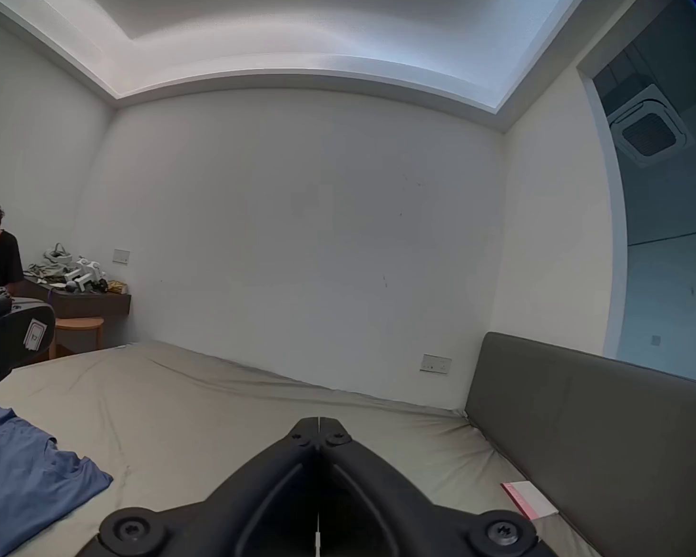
**What's the distance to the spot at pixel (137, 466) from the camera position?
(A) 40.9 cm
(B) 23.7 cm**
A

**Is the spot at pixel (140, 211) or the spot at pixel (467, 495) the nearer one?
(A) the spot at pixel (467, 495)
(B) the spot at pixel (140, 211)**
A

**Estimate the distance from the camera to the spot at pixel (176, 360).
(A) 119.0 cm
(B) 58.0 cm**
A

**Find the distance between the spot at pixel (152, 195) and the camera.
(A) 299.5 cm
(B) 150.1 cm
(C) 1192.7 cm
(D) 597.7 cm**
B

**Guess how far the spot at pixel (287, 97) is from the lens.
(A) 230.8 cm
(B) 156.4 cm**
B

**please estimate depth for the spot at pixel (122, 387)
(A) 73.5 cm
(B) 120.7 cm
(C) 198.1 cm**
A

